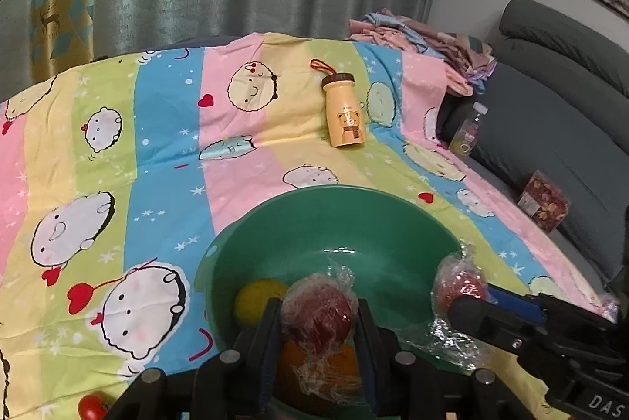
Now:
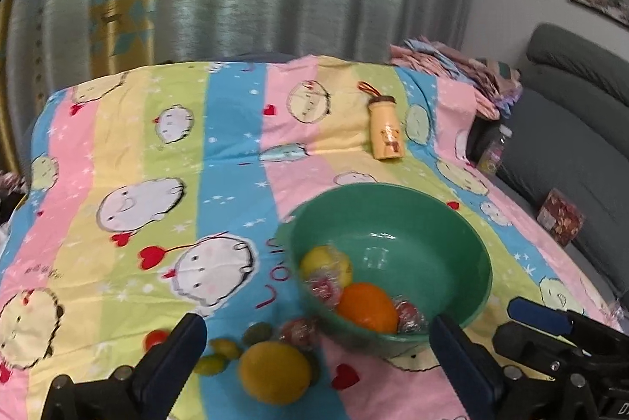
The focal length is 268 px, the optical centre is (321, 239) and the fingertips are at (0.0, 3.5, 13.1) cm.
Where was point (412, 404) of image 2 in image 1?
out of view
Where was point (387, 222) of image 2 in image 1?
[345, 231]
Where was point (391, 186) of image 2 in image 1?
[345, 188]
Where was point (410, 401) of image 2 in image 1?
out of view
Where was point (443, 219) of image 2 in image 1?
[412, 221]
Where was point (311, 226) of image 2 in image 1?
[246, 250]
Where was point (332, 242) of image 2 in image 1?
[276, 266]
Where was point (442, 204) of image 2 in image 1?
[409, 203]
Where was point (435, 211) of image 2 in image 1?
[401, 213]
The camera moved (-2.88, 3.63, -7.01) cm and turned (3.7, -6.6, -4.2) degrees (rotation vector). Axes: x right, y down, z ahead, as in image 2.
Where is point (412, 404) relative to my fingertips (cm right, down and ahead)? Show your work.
Same point in image 1: out of view, so can't triangulate
Estimated depth ≈ 19.8 cm
Right of the camera ≈ 8.3 cm
Down from the camera ≈ 14.9 cm
Offset = (right, down, depth) - fingertips = (8.3, 14.9, 19.8) - (0.0, 3.5, 13.1) = (8.3, 11.4, 6.7) cm
Between the fingers? no
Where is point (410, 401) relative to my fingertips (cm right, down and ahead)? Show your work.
Same point in image 1: out of view, so can't triangulate
Estimated depth ≈ 20.0 cm
Right of the camera ≈ 8.1 cm
Down from the camera ≈ 14.7 cm
Offset = (right, down, depth) - fingertips = (8.1, 14.7, 20.0) - (0.0, 3.5, 13.1) = (8.1, 11.2, 6.9) cm
Between the fingers? no
